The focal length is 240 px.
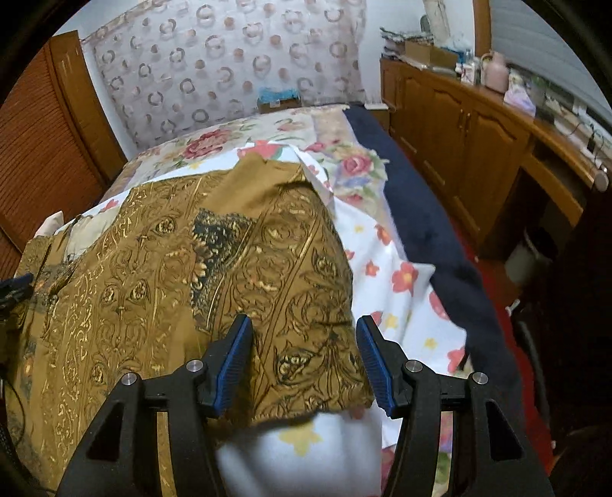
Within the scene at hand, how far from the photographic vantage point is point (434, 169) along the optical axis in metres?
1.209

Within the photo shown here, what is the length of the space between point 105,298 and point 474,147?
125.2 cm

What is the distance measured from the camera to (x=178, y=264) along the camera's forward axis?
156 mm

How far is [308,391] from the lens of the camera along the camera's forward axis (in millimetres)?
105

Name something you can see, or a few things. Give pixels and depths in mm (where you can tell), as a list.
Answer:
- navy blanket [421,214]: 533 mm
- wooden slatted door [34,161]
- white floral sheet [402,275]: 395 mm

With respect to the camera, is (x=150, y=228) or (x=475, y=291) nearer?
(x=150, y=228)

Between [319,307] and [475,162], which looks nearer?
[319,307]

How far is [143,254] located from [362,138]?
33.77 inches

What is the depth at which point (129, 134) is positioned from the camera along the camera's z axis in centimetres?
152.0

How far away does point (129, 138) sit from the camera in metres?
1.555

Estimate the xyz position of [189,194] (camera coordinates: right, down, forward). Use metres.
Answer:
(-0.119, -0.068, 0.216)

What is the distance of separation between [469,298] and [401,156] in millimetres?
526

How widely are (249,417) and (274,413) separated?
0.043 ft

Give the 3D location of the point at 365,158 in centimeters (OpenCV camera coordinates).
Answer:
(19.1, -32.5, 69.3)

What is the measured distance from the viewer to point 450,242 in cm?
47.5

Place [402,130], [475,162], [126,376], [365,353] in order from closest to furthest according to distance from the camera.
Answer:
1. [126,376]
2. [365,353]
3. [475,162]
4. [402,130]

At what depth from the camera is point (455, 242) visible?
0.482 metres

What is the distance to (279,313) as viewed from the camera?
12.3 centimetres
